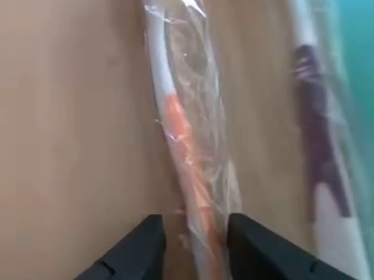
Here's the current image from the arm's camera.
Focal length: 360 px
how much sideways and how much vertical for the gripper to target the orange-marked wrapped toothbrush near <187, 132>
0.005 m left and 0.029 m up in the gripper frame.
